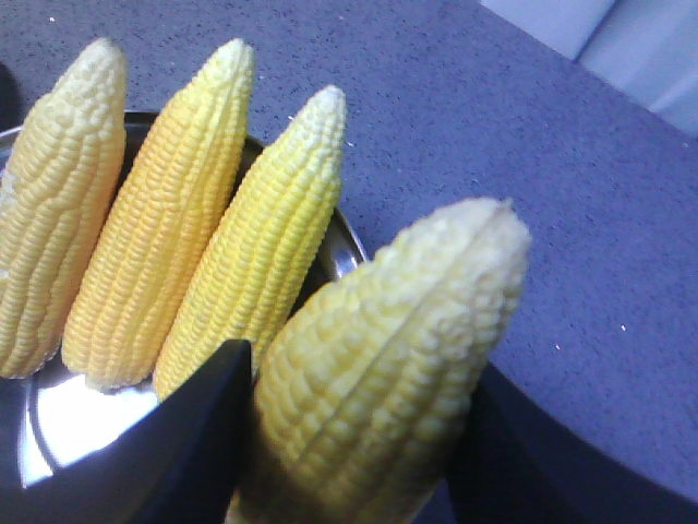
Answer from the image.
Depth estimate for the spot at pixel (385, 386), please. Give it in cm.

9.2cm

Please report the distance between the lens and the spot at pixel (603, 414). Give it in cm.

36.6cm

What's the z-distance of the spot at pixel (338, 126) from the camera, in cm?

21.9cm

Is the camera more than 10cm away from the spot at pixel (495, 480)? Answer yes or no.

No

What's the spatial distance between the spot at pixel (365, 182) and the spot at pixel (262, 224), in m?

0.205m

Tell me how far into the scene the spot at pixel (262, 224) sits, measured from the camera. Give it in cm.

22.3cm

